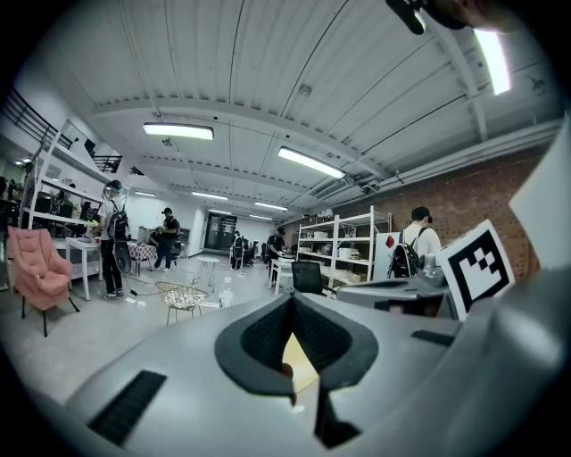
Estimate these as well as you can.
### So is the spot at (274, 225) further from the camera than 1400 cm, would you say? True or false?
false

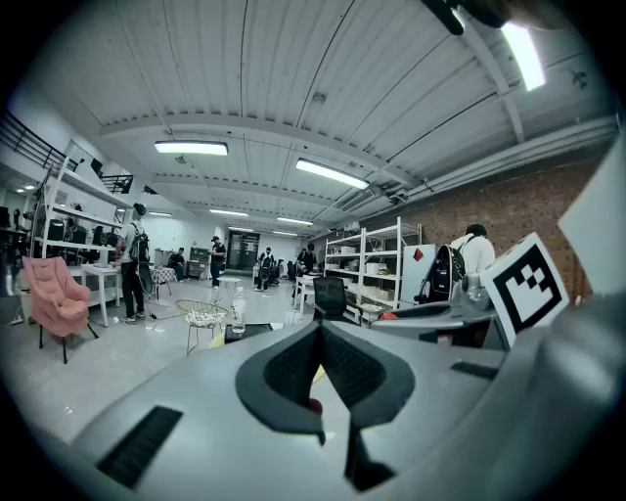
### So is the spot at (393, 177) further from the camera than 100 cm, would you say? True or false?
true

